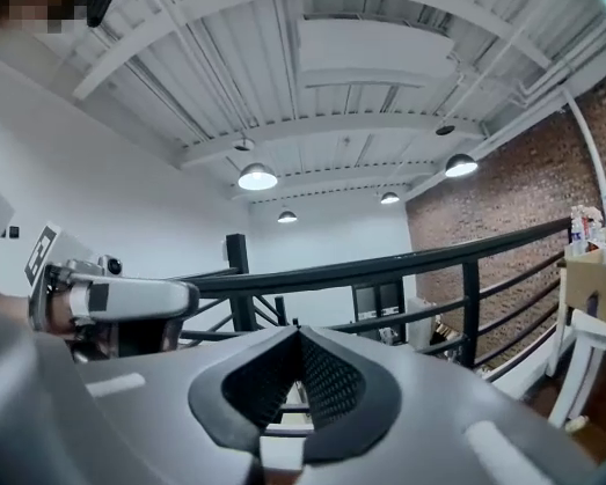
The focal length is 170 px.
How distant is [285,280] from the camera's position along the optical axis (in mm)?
583

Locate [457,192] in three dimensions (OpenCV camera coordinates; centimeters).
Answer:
(377.6, -120.8, 339.2)

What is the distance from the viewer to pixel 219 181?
3.816 metres

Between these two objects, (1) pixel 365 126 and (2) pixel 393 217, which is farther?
(2) pixel 393 217

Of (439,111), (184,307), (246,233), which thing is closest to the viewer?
(184,307)

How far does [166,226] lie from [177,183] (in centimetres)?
78.2

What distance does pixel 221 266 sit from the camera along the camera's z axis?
3620mm

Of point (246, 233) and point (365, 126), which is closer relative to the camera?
point (365, 126)

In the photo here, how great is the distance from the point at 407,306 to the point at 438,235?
2.909 metres

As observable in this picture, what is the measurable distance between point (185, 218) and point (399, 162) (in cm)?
502.9

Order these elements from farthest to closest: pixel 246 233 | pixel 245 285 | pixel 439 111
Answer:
pixel 246 233
pixel 439 111
pixel 245 285

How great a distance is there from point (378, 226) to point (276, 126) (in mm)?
4784

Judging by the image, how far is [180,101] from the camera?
60.24 inches

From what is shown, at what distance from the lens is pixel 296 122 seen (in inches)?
90.96

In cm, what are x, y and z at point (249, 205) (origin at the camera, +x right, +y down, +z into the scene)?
(-182.2, -126.8, 576.5)

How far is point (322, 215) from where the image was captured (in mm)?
5908

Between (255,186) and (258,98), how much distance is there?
1180mm

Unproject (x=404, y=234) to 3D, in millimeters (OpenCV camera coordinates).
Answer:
(3683, -286, 5807)

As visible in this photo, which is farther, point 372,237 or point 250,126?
point 372,237

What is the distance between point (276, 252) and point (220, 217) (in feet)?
8.233

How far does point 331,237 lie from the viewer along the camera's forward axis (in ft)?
19.246

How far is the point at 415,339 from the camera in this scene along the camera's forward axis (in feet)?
16.852

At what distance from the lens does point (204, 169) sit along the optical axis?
10.443 feet
